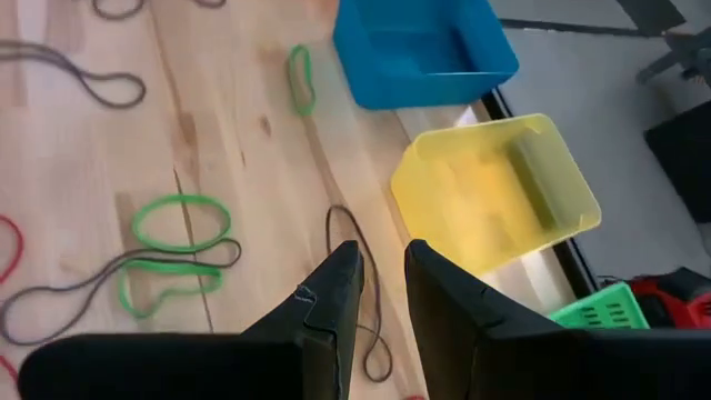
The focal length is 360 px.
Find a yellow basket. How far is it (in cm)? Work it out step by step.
Position in the image: (494, 198)
Edge pixels: (465, 126), (519, 256)
Apparent size = sqrt((519 - 465)^2 + (256 - 126)^2) = 141 px
Real size ≈ 14.5 cm
Depth = focal length * real size / apparent size = 360 * 14.5 / 141 = 37.0 cm
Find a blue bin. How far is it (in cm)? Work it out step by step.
Position in the image: (426, 53)
Edge pixels: (339, 54), (513, 54)
Apparent size = 513 - 339 = 174 px
Real size ≈ 19.5 cm
Depth = focal length * real size / apparent size = 360 * 19.5 / 174 = 40.3 cm
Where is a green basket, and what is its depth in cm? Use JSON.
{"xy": [608, 310], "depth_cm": 33.3}
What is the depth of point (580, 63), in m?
2.181
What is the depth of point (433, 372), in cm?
8.1
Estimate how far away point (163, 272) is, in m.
0.260
